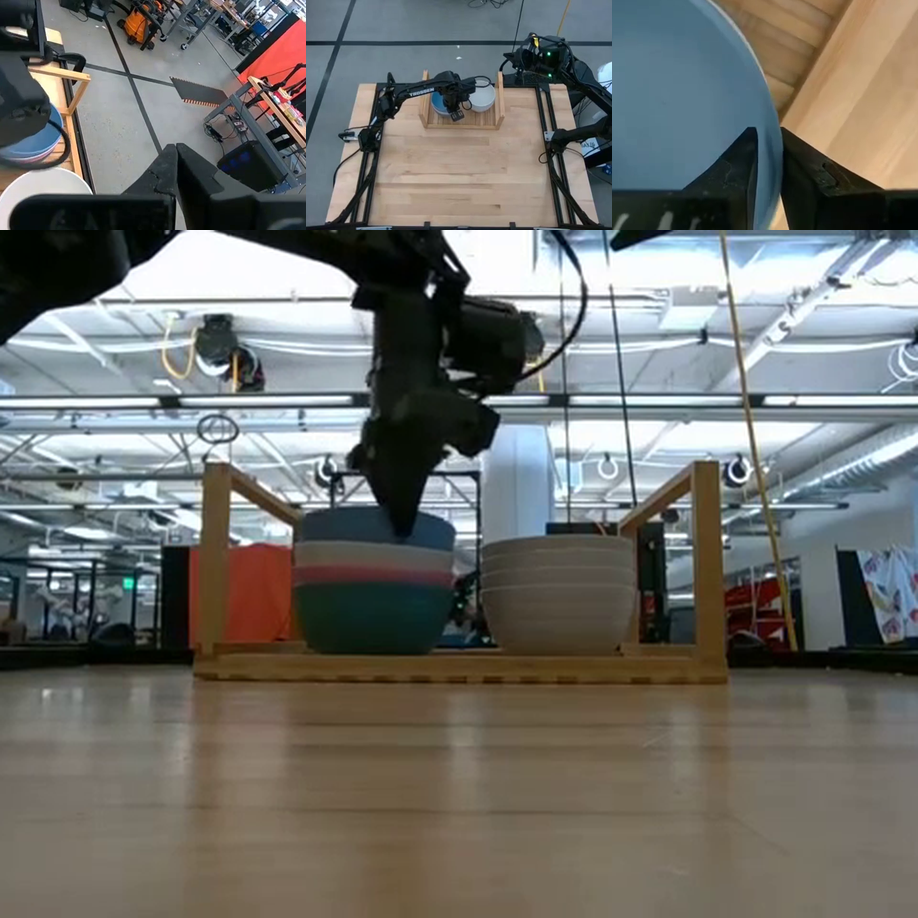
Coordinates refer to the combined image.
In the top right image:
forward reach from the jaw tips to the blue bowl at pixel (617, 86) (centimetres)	4.1
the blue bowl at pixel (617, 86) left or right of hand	left
